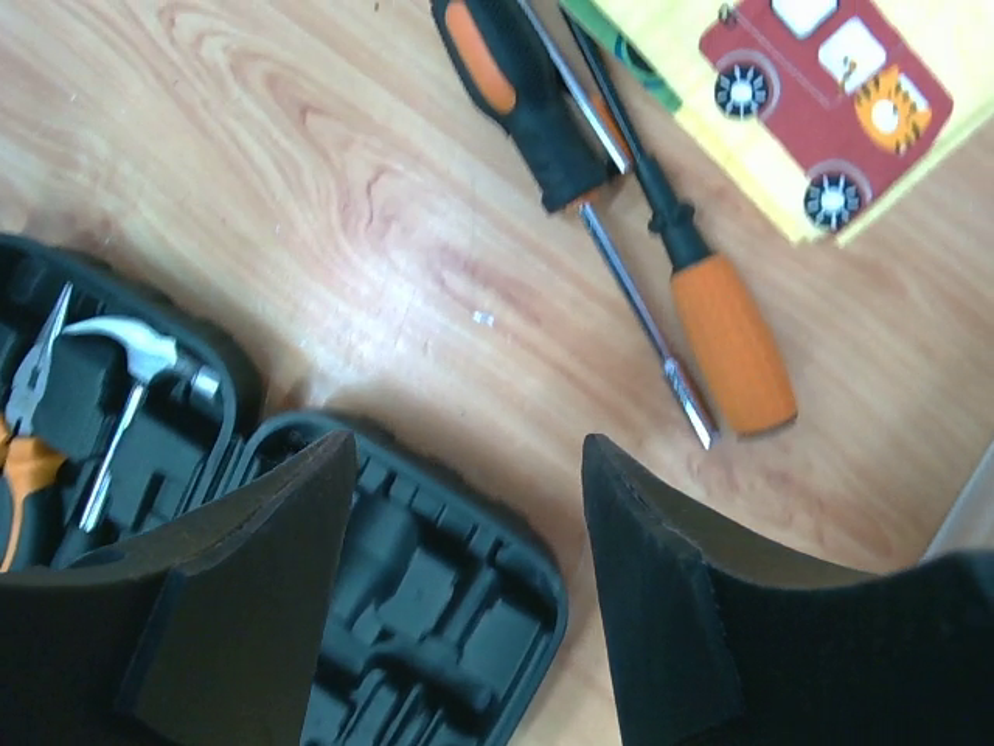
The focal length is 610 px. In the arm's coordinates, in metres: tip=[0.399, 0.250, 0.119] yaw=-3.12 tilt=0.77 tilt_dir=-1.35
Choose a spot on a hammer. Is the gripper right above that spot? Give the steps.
Hammer: at (152, 356)
Going straight down, the gripper lands at: (520, 388)
Offset right in the picture ≈ -0.152 m
Offset up in the picture ≈ 0.012 m
Picture right, in the arm's axes = (cos(yaw), sin(yaw)) = (cos(-3.12), sin(-3.12)) = (-1.000, -0.022)
Picture up, in the arm's axes = (-sin(yaw), cos(yaw)) = (0.022, -1.000)
Move = offset right * picture right + offset up * picture up = -0.152 * (-1.000, -0.022) + 0.012 * (0.022, -1.000) = (0.152, -0.009) m
Goal = tip + move = (0.399, 0.250) + (0.152, -0.009) = (0.551, 0.241) m
Distance to move = sqrt(0.152^2 + (-0.009)^2) = 0.152 m
Lined up (within 0.02 m)? 0.152 >= 0.02, so no
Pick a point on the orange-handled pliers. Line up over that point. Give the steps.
Orange-handled pliers: at (28, 501)
Going straight down, the gripper lands at: (520, 388)
Offset right in the picture ≈ -0.222 m
Offset up in the picture ≈ -0.056 m
Picture right, in the arm's axes = (cos(yaw), sin(yaw)) = (cos(-3.12), sin(-3.12)) = (-1.000, -0.022)
Picture up, in the arm's axes = (-sin(yaw), cos(yaw)) = (0.022, -1.000)
Move = offset right * picture right + offset up * picture up = -0.222 * (-1.000, -0.022) + (-0.056) * (0.022, -1.000) = (0.221, 0.061) m
Goal = tip + move = (0.399, 0.250) + (0.221, 0.061) = (0.620, 0.311) m
Distance to move = sqrt(0.221^2 + 0.061^2) = 0.229 m
Lined up before moving (within 0.02 m)? 0.229 >= 0.02, so no
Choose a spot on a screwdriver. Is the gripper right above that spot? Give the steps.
Screwdriver: at (494, 47)
Going straight down, the gripper lands at: (520, 388)
Offset right in the picture ≈ -0.005 m
Offset up in the picture ≈ 0.120 m
Picture right, in the arm's axes = (cos(yaw), sin(yaw)) = (cos(-3.12), sin(-3.12)) = (-1.000, -0.022)
Picture up, in the arm's axes = (-sin(yaw), cos(yaw)) = (0.022, -1.000)
Move = offset right * picture right + offset up * picture up = -0.005 * (-1.000, -0.022) + 0.120 * (0.022, -1.000) = (0.008, -0.120) m
Goal = tip + move = (0.399, 0.250) + (0.008, -0.120) = (0.407, 0.130) m
Distance to move = sqrt(0.008^2 + (-0.120)^2) = 0.120 m
Lined up (within 0.02 m)? 0.120 >= 0.02, so no
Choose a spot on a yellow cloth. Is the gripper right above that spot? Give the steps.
Yellow cloth: at (951, 31)
Going straight down, the gripper lands at: (520, 388)
Offset right in the picture ≈ 0.141 m
Offset up in the picture ≈ 0.124 m
Picture right, in the arm's axes = (cos(yaw), sin(yaw)) = (cos(-3.12), sin(-3.12)) = (-1.000, -0.022)
Picture up, in the arm's axes = (-sin(yaw), cos(yaw)) = (0.022, -1.000)
Move = offset right * picture right + offset up * picture up = 0.141 * (-1.000, -0.022) + 0.124 * (0.022, -1.000) = (-0.138, -0.127) m
Goal = tip + move = (0.399, 0.250) + (-0.138, -0.127) = (0.261, 0.123) m
Distance to move = sqrt((-0.138)^2 + (-0.127)^2) = 0.188 m
Lined up (within 0.02 m)? 0.188 >= 0.02, so no
